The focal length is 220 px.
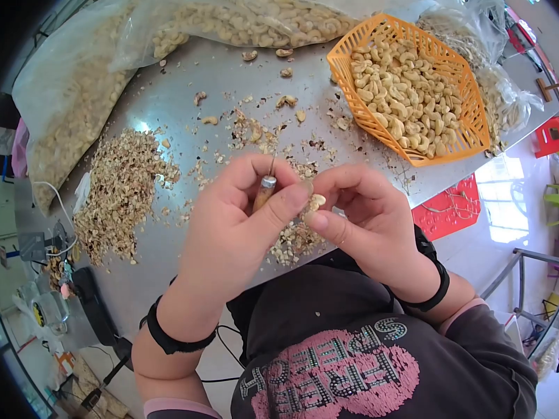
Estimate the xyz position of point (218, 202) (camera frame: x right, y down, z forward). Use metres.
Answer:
(-0.039, -0.005, 0.132)

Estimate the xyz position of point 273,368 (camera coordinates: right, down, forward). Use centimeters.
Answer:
(-1.1, 16.8, 18.2)

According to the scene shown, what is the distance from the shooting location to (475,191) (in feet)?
1.425

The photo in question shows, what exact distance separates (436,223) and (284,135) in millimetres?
462

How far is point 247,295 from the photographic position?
373 mm

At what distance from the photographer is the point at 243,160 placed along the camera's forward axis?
136 mm

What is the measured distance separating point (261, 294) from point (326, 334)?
15.5 centimetres

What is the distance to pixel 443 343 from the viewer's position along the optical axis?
134 mm

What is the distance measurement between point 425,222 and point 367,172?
0.452 m

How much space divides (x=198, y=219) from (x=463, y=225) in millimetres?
655

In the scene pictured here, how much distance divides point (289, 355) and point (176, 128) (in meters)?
0.326

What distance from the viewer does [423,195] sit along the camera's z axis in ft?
0.815

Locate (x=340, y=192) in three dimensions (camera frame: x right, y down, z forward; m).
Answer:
(0.050, -0.014, 0.171)

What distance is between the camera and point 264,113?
26.1cm

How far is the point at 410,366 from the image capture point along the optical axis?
125mm

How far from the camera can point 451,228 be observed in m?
0.450

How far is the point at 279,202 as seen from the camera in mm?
134
